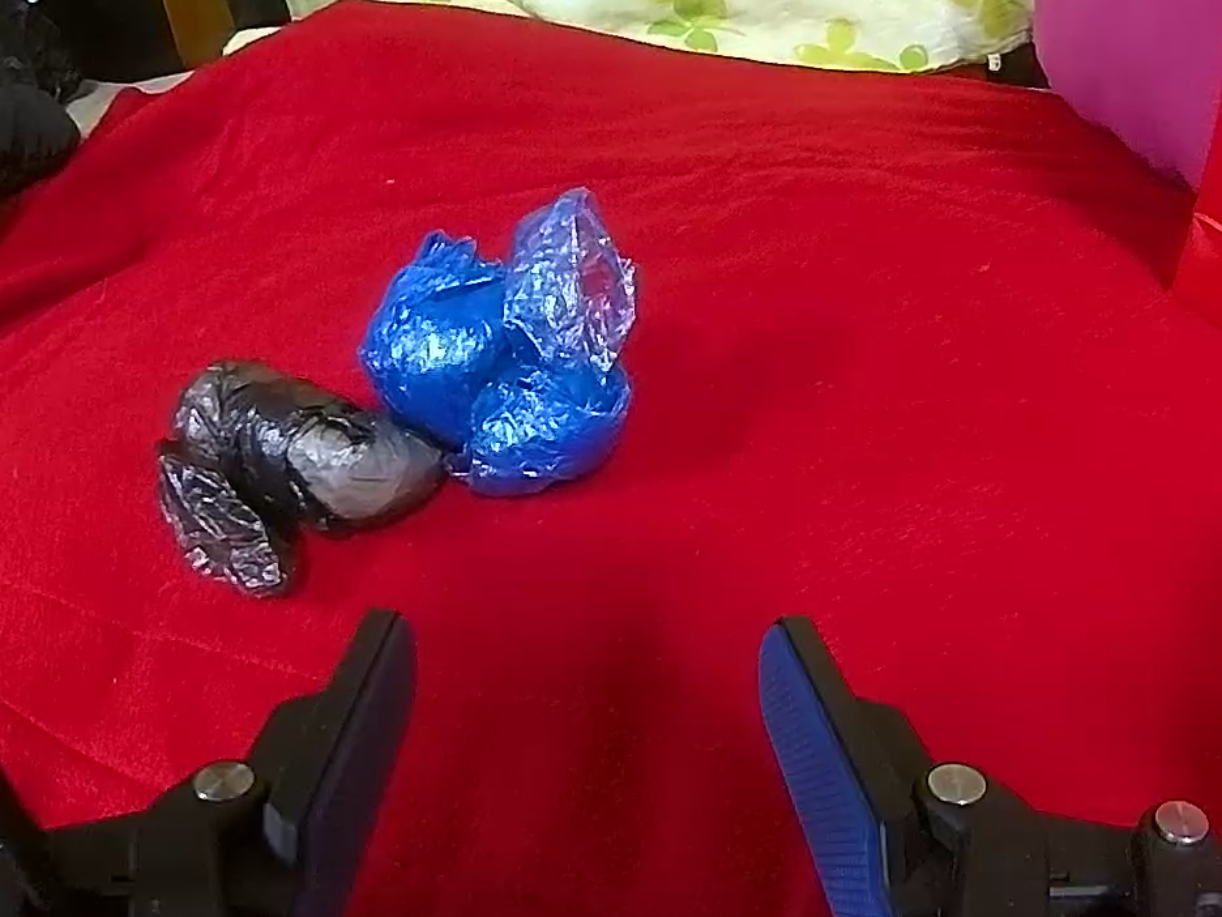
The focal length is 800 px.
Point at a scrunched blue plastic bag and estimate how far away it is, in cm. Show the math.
Location: (501, 361)
Edge pixels: (479, 255), (549, 484)
Apparent span = √((549 - 479)² + (484 - 255)²) = 239 px
Real span ≈ 8.0 cm
Distance from the camera = focal length × real span / apparent span = 800 × 8.0 / 239 = 26.8 cm
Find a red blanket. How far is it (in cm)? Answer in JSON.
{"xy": [930, 408], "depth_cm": 25.7}
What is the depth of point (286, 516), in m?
0.245
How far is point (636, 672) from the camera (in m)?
0.201
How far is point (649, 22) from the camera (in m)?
0.700
